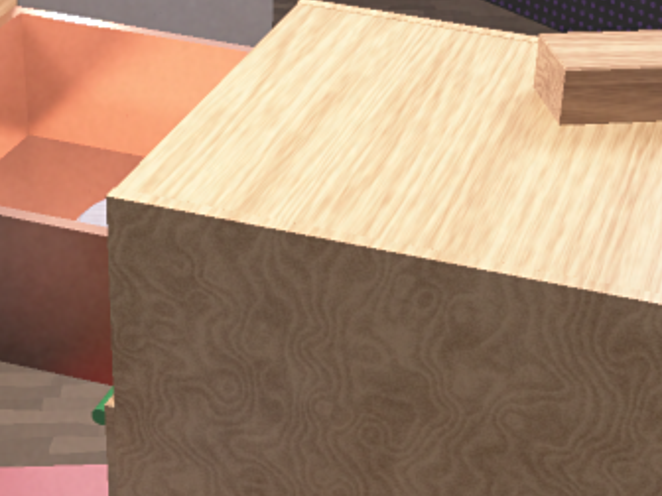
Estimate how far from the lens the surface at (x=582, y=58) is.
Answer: 83.3 cm
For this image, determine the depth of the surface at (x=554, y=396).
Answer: 72.4 cm
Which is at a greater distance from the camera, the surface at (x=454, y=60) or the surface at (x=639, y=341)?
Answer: the surface at (x=454, y=60)
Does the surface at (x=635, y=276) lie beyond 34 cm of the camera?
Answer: yes
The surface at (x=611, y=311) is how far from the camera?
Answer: 69.3 cm
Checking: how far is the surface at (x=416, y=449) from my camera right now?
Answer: 76.3 cm
